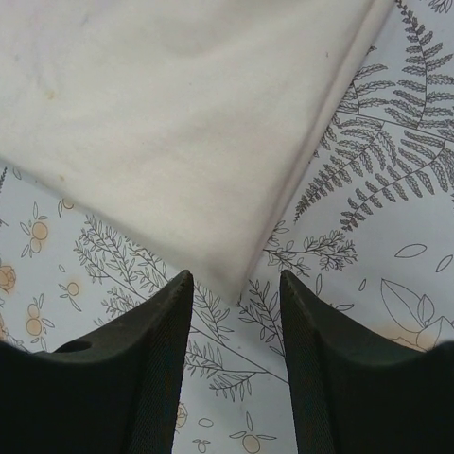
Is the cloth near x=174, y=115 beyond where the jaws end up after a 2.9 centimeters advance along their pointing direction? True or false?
True
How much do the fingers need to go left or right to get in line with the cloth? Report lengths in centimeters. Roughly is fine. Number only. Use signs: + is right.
-3
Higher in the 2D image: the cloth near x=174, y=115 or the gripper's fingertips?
The cloth near x=174, y=115
